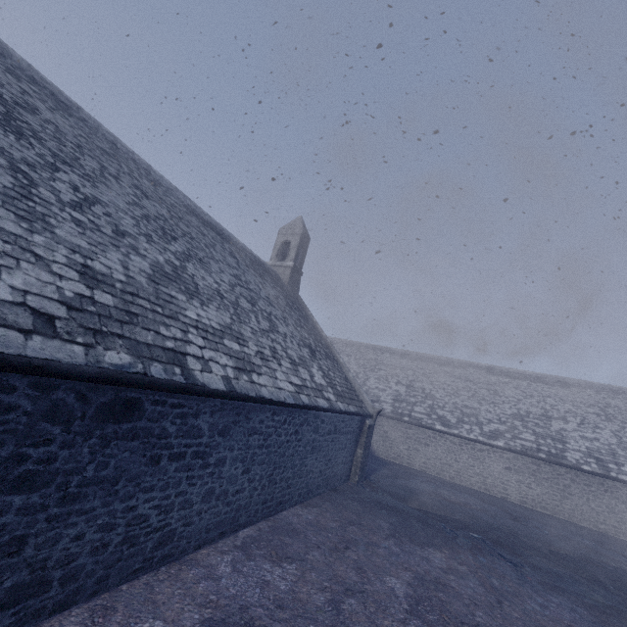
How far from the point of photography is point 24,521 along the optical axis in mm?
3354

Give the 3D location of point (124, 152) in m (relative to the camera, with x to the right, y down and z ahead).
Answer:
(-5.87, -5.02, 9.76)

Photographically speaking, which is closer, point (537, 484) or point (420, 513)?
point (420, 513)

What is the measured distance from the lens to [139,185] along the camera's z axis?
8852mm

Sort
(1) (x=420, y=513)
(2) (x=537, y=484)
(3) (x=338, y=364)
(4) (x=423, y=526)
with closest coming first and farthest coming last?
(4) (x=423, y=526) < (1) (x=420, y=513) < (3) (x=338, y=364) < (2) (x=537, y=484)

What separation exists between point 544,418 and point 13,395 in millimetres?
26513

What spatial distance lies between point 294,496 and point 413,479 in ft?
36.5

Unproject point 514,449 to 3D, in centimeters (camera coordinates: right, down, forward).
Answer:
(1226, 826, 1909)

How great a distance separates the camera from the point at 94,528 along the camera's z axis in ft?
13.2

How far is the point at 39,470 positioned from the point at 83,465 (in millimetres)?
461

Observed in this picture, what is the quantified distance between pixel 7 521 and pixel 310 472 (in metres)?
7.72

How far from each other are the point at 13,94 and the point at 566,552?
2093 cm

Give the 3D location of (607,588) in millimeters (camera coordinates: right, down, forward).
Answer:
(8540, 7971, 9094)

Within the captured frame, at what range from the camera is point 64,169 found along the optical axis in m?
5.91

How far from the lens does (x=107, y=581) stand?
4262mm

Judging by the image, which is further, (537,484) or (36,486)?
(537,484)

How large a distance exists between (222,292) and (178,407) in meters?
4.25

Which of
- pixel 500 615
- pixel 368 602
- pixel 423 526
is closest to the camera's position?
pixel 368 602

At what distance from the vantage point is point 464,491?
17875 millimetres

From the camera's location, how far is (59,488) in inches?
142

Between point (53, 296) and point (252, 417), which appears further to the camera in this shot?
point (252, 417)

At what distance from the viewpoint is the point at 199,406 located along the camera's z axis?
5352 millimetres

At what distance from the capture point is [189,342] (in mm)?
5680
